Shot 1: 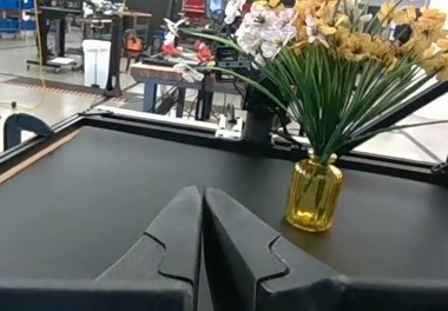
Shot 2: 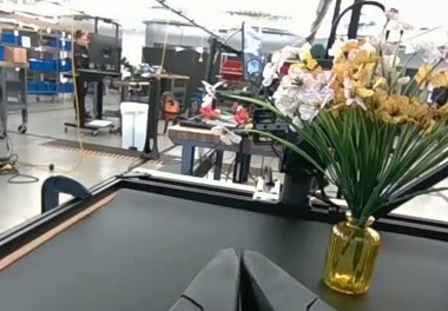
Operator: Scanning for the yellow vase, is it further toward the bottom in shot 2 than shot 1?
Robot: yes
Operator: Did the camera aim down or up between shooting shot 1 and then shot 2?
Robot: up
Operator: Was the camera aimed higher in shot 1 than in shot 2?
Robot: no
